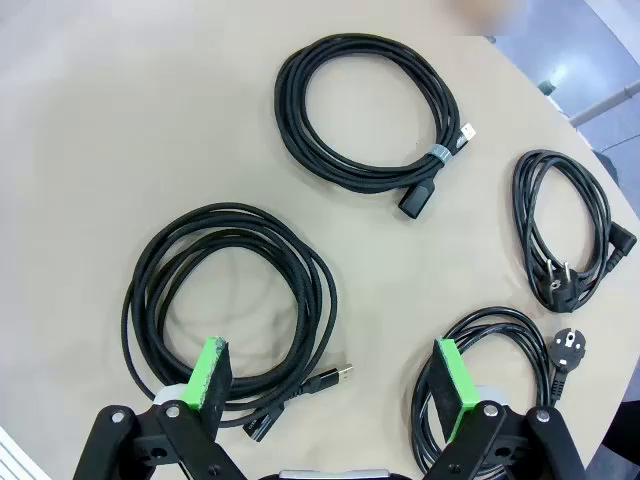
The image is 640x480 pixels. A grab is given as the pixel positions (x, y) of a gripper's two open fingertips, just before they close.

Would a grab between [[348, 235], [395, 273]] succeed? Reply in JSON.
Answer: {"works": false, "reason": "misses"}

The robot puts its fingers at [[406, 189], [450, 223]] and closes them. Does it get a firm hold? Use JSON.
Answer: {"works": false, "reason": "finger_hits_object"}

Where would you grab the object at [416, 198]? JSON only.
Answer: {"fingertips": [[402, 141], [452, 187]]}

